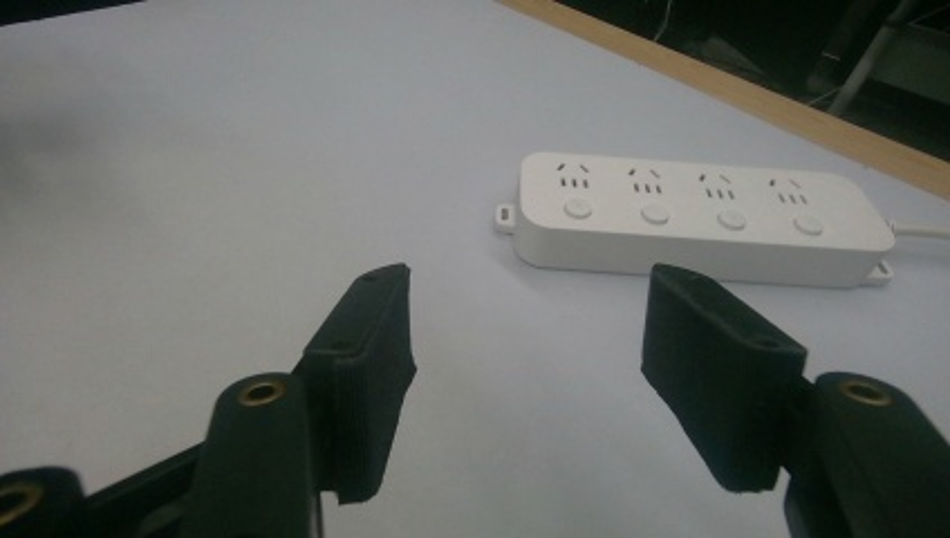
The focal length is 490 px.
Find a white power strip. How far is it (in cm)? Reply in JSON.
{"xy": [615, 216], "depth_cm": 25.8}
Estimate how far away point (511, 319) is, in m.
0.25
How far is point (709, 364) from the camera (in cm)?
8.3
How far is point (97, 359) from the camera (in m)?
0.22
